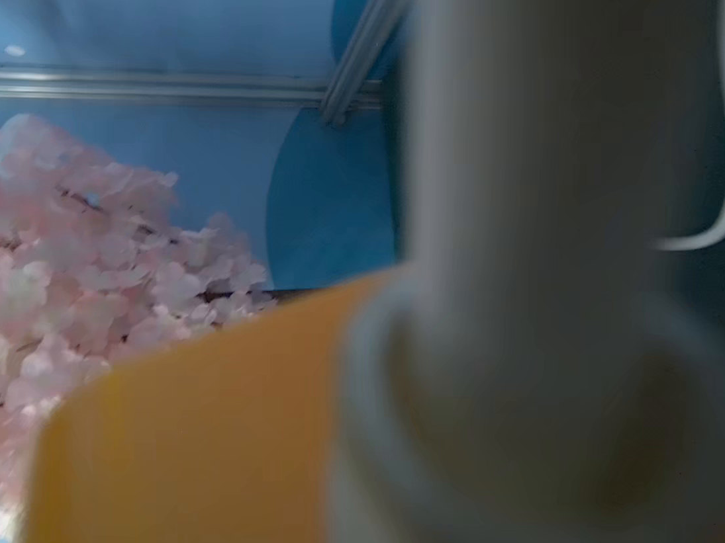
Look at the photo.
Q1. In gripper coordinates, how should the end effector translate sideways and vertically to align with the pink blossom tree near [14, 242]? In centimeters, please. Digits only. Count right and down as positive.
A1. [-27.6, 5.5]

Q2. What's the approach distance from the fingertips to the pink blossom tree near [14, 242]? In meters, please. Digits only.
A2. 0.298

